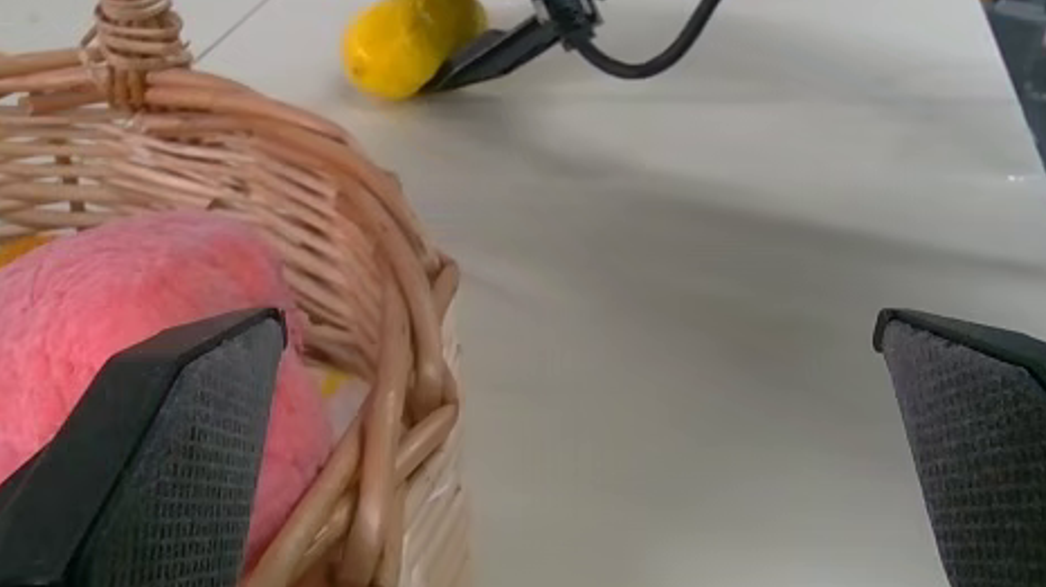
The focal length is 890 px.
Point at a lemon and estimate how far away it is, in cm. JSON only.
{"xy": [399, 43], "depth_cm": 39.3}
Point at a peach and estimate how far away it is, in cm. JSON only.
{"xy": [61, 376], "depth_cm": 12.8}
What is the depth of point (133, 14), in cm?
20.4
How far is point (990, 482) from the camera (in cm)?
8.1
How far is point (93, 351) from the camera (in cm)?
13.0
